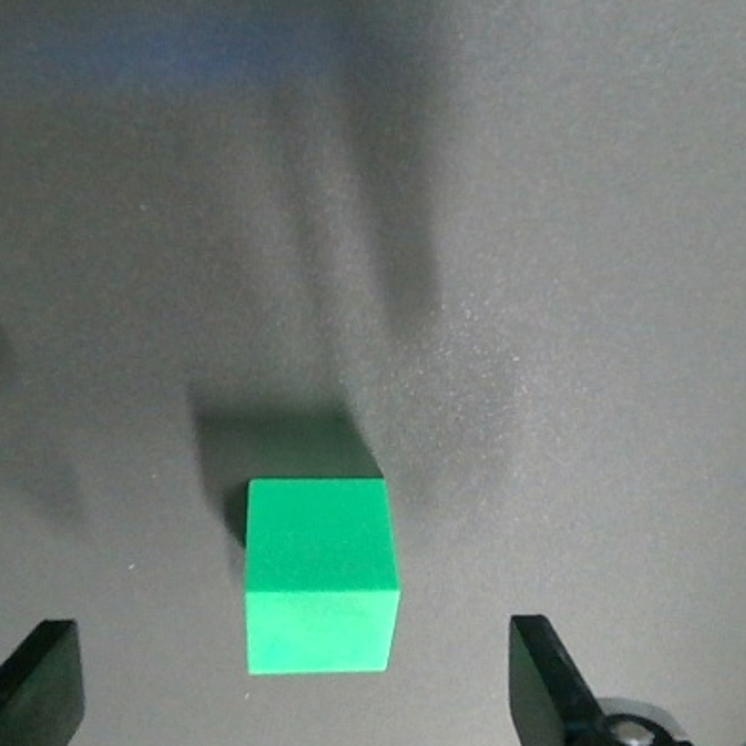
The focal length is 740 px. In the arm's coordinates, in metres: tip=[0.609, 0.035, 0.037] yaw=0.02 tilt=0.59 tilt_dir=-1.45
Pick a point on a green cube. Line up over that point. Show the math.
Green cube: at (321, 576)
Going straight down, the gripper lands at: (296, 628)
Offset right in the picture ≈ 0.007 m
Offset up in the picture ≈ 0.013 m
Picture right, in the arm's axes = (cos(yaw), sin(yaw)) = (cos(0.02), sin(0.02)) = (1.000, 0.020)
Picture up, in the arm's axes = (-sin(yaw), cos(yaw)) = (-0.020, 1.000)
Move = offset right × picture right + offset up × picture up = 0.007 × (1.000, 0.020) + 0.013 × (-0.020, 1.000) = (0.007, 0.013) m
Target = tip + move = (0.609, 0.035) + (0.007, 0.013) = (0.616, 0.048) m
Length of the move = √(0.007² + 0.013²) = 0.015 m
Lined up already (within 0.02 m)? 0.015 < 0.02, so yes
